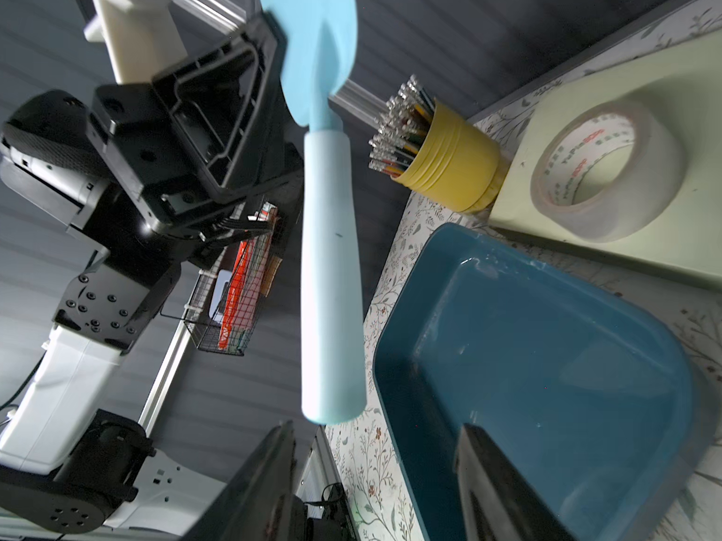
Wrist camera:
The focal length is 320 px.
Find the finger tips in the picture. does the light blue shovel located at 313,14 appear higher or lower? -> higher
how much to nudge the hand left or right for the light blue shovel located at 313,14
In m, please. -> 0.025 to the left
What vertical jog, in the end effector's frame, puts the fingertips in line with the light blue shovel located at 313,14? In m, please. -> 0.112 up
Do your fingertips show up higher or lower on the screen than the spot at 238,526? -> higher
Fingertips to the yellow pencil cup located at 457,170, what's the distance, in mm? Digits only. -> 369
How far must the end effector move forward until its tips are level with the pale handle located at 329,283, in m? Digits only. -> 0.031
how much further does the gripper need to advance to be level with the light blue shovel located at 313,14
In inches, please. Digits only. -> 3.0
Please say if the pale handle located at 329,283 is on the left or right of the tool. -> left
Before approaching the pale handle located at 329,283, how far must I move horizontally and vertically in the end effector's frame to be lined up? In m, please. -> 0.018 to the left, then 0.034 up
